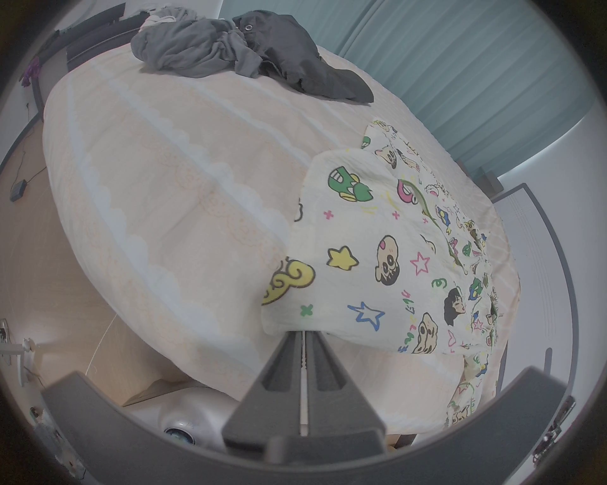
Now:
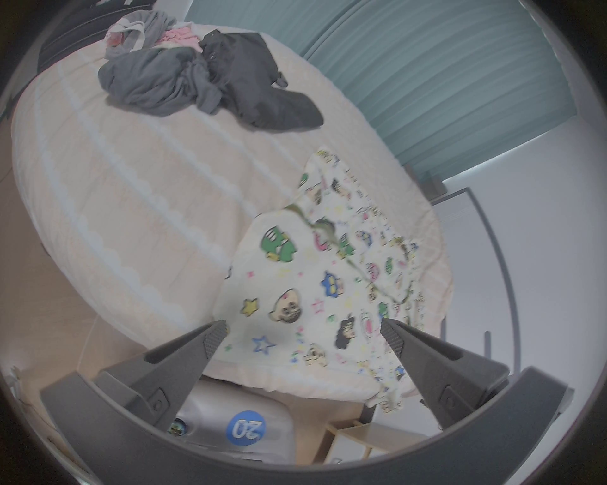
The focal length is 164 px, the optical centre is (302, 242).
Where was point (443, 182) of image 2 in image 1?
[498, 178]
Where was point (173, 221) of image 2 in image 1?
[192, 157]
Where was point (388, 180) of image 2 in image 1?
[446, 169]
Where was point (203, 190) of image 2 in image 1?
[239, 131]
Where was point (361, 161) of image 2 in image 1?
[418, 144]
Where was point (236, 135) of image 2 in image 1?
[281, 94]
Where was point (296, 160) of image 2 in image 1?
[351, 124]
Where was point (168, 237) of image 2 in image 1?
[181, 174]
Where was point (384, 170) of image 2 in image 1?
[440, 159]
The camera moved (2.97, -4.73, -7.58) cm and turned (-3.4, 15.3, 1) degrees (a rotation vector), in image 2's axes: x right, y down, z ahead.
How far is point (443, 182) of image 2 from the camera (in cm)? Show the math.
Same point in image 1: (498, 178)
Lens distortion: too large to triangulate
Estimated depth ≈ 129.2 cm
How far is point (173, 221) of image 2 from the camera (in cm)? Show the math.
Same point in image 1: (192, 157)
Lens distortion: too large to triangulate
Estimated depth ≈ 14.9 cm
